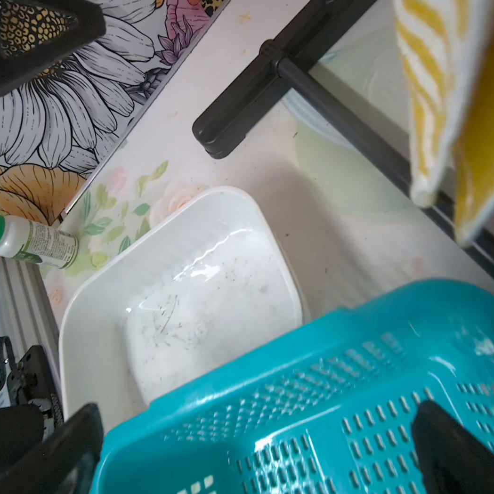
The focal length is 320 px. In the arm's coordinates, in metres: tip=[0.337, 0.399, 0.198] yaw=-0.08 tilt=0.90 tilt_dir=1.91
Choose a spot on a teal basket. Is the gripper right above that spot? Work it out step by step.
Teal basket: at (288, 429)
Where the gripper would land: (356, 382)
Offset right in the picture: about -0.064 m
Offset up in the picture: about -0.037 m
Picture right, in the arm's axes = (cos(yaw), sin(yaw)) = (cos(-0.08), sin(-0.08)) = (0.997, -0.080)
Picture up, in the arm's axes = (-sin(yaw), cos(yaw)) = (0.080, 0.997)
Move = offset right * picture right + offset up * picture up = -0.064 * (0.997, -0.080) + (-0.037) * (0.080, 0.997) = (-0.067, -0.032) m
Target = tip + move = (0.337, 0.399) + (-0.067, -0.032) = (0.270, 0.367) m
Length of the move = sqrt((-0.067)^2 + (-0.032)^2) = 0.074 m
Lined up (within 0.02 m)? 0.074 >= 0.02, so no
